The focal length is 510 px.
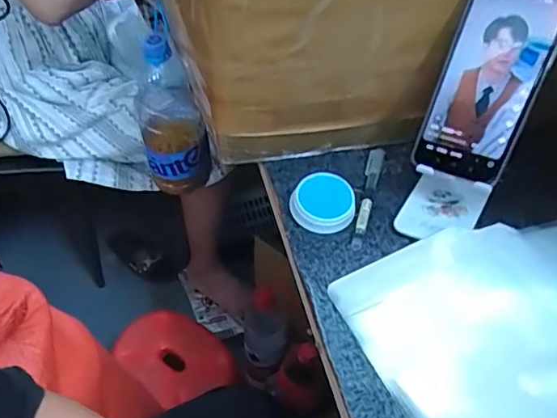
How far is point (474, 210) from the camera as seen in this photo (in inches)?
20.78

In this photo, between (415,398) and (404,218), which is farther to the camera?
(404,218)

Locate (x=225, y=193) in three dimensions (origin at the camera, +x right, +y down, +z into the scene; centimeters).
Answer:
(-12.8, -3.5, 121.6)

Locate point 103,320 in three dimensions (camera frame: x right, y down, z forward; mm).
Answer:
(-445, 282, 1232)

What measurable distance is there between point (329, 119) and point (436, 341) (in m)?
0.25

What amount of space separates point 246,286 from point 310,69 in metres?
0.73

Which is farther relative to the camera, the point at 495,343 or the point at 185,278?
the point at 185,278

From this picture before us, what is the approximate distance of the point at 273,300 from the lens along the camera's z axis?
948mm

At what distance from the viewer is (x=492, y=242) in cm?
47.2

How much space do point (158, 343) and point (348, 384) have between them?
2.247 feet

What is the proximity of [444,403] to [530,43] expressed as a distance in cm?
29.1

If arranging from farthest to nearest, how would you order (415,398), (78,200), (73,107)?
1. (78,200)
2. (73,107)
3. (415,398)

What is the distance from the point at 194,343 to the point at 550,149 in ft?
2.34

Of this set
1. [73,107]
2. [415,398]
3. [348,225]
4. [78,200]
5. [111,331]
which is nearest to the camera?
[415,398]

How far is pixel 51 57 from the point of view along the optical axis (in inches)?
37.36

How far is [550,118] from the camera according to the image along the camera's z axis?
619 mm

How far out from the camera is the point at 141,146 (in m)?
0.96

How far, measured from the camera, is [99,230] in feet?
4.02

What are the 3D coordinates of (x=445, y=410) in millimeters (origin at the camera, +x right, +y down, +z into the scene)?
(122, 150, 389)

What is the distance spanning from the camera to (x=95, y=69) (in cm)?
97.1

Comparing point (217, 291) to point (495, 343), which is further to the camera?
point (217, 291)

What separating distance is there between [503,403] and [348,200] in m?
0.22

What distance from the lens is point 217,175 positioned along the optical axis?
99.1 cm
